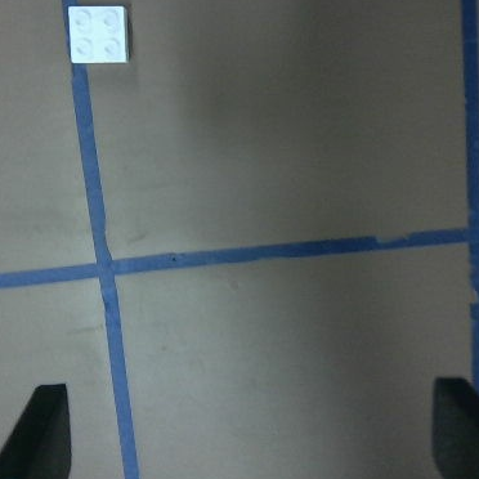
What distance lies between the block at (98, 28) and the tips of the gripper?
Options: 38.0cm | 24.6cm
24.6cm
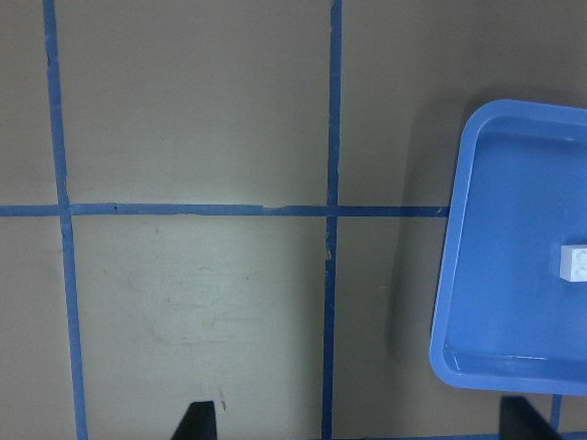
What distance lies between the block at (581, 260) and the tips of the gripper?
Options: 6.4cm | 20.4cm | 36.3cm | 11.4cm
36.3cm
